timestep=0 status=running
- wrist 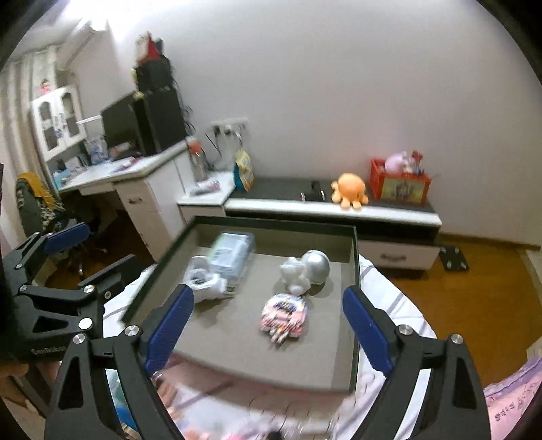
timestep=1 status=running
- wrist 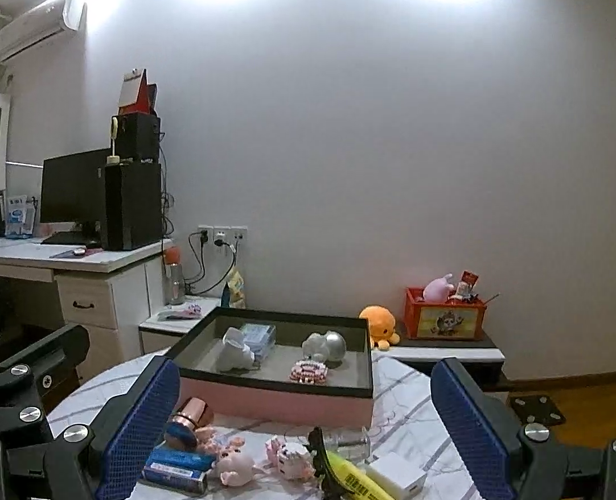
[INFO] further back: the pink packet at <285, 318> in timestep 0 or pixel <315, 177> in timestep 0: Pixel <315, 177> in timestep 0.
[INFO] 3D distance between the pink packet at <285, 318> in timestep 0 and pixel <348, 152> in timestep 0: 1114 mm.
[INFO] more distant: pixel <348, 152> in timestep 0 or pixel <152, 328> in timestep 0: Pixel <348, 152> in timestep 0.
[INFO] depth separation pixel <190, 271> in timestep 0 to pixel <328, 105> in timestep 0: 674 mm.
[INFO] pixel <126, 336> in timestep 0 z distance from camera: 62 mm.
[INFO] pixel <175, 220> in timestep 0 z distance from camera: 1139 mm.
